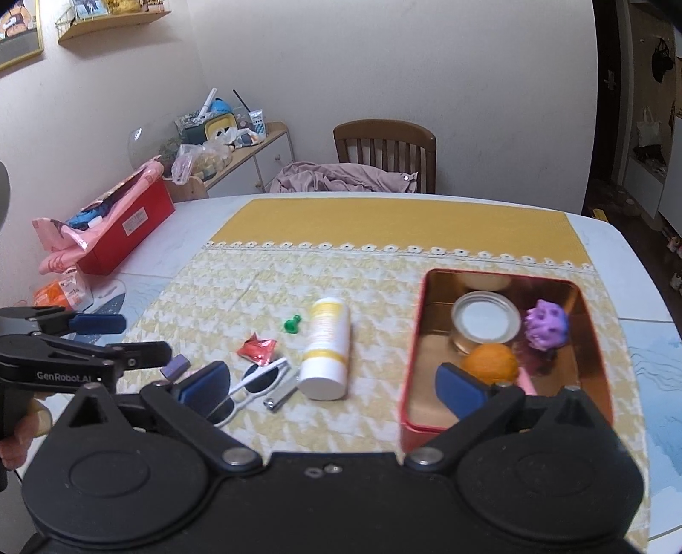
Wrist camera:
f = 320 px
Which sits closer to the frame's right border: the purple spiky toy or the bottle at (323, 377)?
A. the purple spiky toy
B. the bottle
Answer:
A.
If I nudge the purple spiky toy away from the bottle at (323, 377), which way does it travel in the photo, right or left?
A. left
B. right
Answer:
B.
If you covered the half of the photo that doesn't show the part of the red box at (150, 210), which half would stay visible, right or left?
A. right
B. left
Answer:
B.
